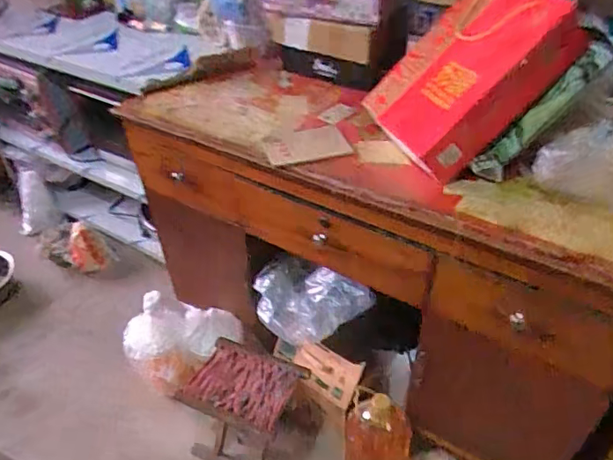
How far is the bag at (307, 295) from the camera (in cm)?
128.7
